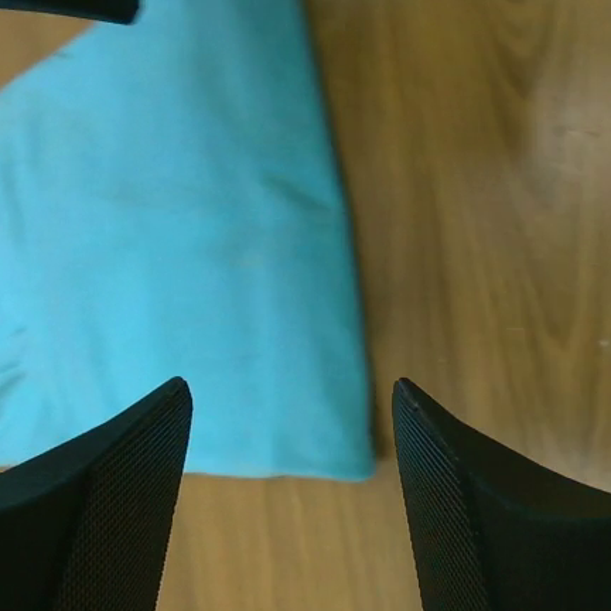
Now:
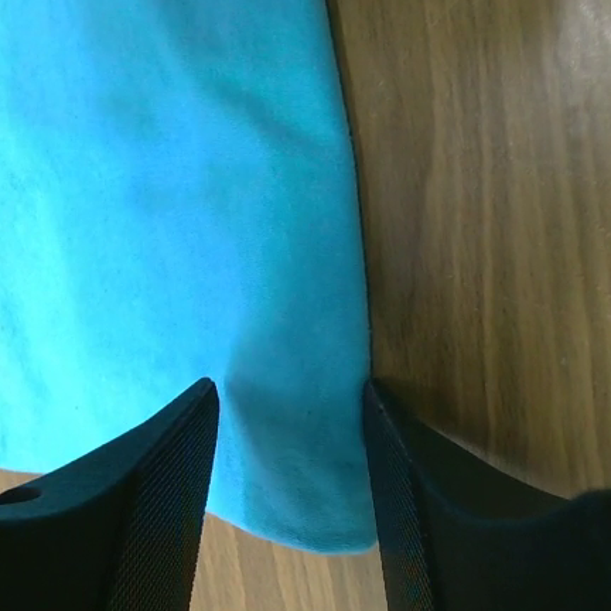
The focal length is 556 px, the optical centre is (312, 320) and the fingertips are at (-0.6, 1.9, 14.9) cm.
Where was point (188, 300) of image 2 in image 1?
[241, 319]
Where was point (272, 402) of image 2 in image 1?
[301, 380]
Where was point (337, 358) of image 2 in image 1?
[344, 346]
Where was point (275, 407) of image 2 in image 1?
[303, 383]
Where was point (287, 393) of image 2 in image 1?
[312, 372]
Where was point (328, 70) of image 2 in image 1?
[330, 159]
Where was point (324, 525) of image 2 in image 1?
[334, 460]
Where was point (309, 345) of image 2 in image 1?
[322, 344]
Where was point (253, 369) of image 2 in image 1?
[284, 362]
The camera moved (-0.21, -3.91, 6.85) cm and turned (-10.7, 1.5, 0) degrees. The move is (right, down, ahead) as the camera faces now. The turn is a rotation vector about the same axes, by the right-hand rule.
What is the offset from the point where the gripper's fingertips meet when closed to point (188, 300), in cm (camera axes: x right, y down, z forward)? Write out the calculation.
In image 1: (241, 319)
Lens distortion: small
Without the rotation = (241, 319) rotated by (10.7, -1.5, 0) degrees = (225, 214)
Disparity in y = 214 − 300 = -86 px
Pixels from centre = 214 − 320 = -106 px
Depth = (focal length × move down − pixels from centre × move ahead) / disparity = (556 × (-3.91) − (-106) × 6.85) / (-86) = (-2173.96 − (-726.1)) / (-86) = -1447.86 / (-86) = 16.8 cm
Right of the camera = (x − centre x) × depth / focal length = (188 − 312) × 16.8 / 556 = -3.7 cm
Down from the camera = (y − centre y) × depth / focal length = (300 − 320) × 16.8 / 556 = -0.6 cm
Offset = (right, down, depth) − fingertips = (-3.7, -0.6, 16.8) − (-0.6, 1.9, 14.9) = (-3.1, -2.5, 1.9) cm
Between the fingers? no
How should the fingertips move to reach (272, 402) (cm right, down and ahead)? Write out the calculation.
In image 1: (301, 380)
Lens distortion: small
Without the rotation = (301, 380) rotated by (10.7, -1.5, 0) degrees = (286, 276)
Disparity in y = 276 − 402 = -126 px
Pixels from centre = 276 − 320 = -44 px
Depth = (focal length × move down − pixels from centre × move ahead) / disparity = (556 × (-3.91) − (-44) × 6.85) / (-126) = (-2173.96 − (-301.4)) / (-126) = -1872.56 / (-126) = 14.9 cm
Right of the camera = (x − centre x) × depth / focal length = (272 − 312) × 14.9 / 556 = -1.1 cm
Down from the camera = (y − centre y) × depth / focal length = (402 − 320) × 14.9 / 556 = 2.2 cm
Offset = (right, down, depth) − fingertips = (-1.1, 2.2, 14.9) − (-0.6, 1.9, 14.9) = (-0.5, 0.3, 0.0) cm
Between the fingers? yes
